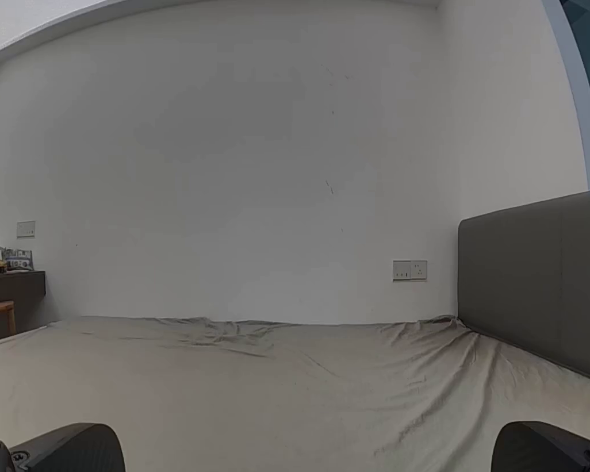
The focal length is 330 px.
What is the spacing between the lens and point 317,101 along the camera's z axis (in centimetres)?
156.9

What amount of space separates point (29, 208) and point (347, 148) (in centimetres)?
188.6

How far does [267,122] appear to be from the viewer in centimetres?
156.8

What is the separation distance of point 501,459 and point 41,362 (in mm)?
1136

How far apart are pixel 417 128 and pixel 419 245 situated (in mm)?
602

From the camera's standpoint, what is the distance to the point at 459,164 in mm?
1523

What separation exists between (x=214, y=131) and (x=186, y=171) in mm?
245

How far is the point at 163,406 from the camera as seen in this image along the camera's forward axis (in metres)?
0.601

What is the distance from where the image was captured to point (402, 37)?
1587mm

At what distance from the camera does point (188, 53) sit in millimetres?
1613

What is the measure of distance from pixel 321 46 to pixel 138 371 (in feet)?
5.624

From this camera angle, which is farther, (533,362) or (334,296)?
(334,296)

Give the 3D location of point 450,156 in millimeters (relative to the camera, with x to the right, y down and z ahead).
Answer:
(790, -424, 1528)

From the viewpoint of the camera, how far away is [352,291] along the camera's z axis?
1.502m

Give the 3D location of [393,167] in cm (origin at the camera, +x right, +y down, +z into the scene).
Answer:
(47.5, -34.4, 153.5)

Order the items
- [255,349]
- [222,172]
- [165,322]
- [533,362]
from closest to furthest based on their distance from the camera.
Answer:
[533,362]
[255,349]
[165,322]
[222,172]

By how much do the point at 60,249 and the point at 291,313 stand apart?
1.352 meters

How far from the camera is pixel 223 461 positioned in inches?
16.54

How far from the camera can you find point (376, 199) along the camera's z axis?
1.527m

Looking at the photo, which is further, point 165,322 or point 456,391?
point 165,322

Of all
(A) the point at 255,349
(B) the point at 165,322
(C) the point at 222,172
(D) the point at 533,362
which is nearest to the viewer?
(D) the point at 533,362

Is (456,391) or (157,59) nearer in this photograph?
(456,391)

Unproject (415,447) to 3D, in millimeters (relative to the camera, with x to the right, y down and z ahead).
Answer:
(200, 351, 443)
